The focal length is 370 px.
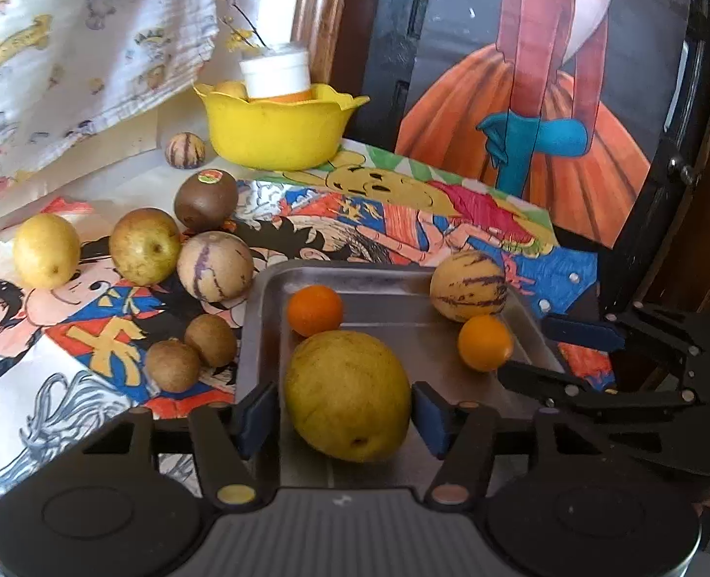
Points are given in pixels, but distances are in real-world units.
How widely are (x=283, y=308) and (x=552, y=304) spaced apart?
0.728 ft

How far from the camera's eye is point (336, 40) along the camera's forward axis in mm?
472

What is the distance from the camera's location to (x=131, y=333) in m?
0.19

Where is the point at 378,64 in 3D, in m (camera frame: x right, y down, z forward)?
(0.052, -0.473, 0.662)

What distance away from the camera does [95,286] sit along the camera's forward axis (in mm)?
212

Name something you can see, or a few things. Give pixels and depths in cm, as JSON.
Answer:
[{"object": "big yellow fruit", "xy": [348, 395], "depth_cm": 11.5}, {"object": "metal tray", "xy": [262, 304], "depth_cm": 21.7}]

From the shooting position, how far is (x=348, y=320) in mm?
234

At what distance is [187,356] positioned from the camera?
0.531 ft

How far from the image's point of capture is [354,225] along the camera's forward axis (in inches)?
12.77

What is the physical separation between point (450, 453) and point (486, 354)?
136 mm

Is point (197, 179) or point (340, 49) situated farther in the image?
point (340, 49)

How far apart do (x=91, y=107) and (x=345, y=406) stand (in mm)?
354

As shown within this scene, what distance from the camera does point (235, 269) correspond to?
0.22 metres

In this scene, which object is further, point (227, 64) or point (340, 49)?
point (340, 49)

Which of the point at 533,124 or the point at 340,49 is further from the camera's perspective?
the point at 533,124

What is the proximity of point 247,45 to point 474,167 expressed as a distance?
0.55m

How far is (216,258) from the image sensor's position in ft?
0.68

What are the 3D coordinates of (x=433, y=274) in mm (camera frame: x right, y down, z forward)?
(55, -10, 249)
